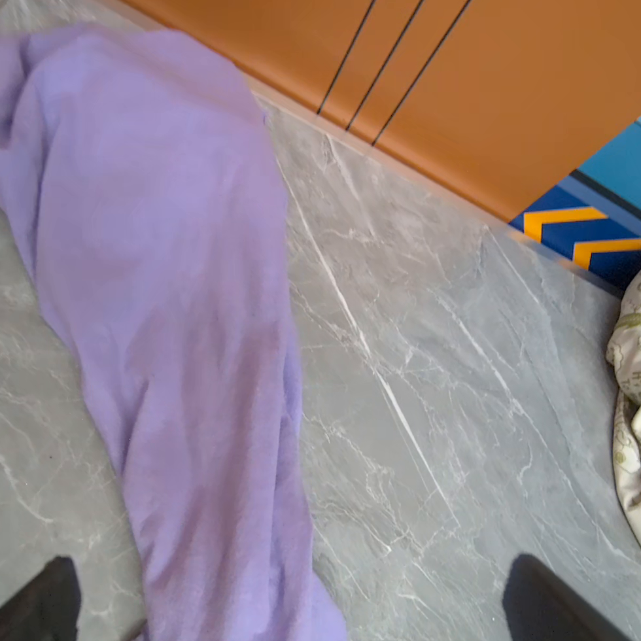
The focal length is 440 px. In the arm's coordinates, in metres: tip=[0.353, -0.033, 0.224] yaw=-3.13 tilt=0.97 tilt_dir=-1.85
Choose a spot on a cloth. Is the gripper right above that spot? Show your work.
Cloth: at (109, 132)
Spot straight below the gripper: (169, 569)
Gap right in the picture ≈ -0.075 m
Gap up in the picture ≈ 0.266 m
Picture right, in the arm's axes = (cos(yaw), sin(yaw)) = (cos(-3.13), sin(-3.13)) = (-1.000, -0.012)
Picture up, in the arm's axes = (-sin(yaw), cos(yaw)) = (0.012, -1.000)
Move = gap right × picture right + gap up × picture up = -0.075 × (-1.000, -0.012) + 0.266 × (0.012, -1.000) = (0.078, -0.265) m
New position = tip + move = (0.353, -0.033) + (0.078, -0.265) = (0.431, -0.298) m
Distance to move = √(0.078² + (-0.265)²) = 0.276 m
Lined up (within 0.02 m)? 0.276 ≥ 0.02, so no
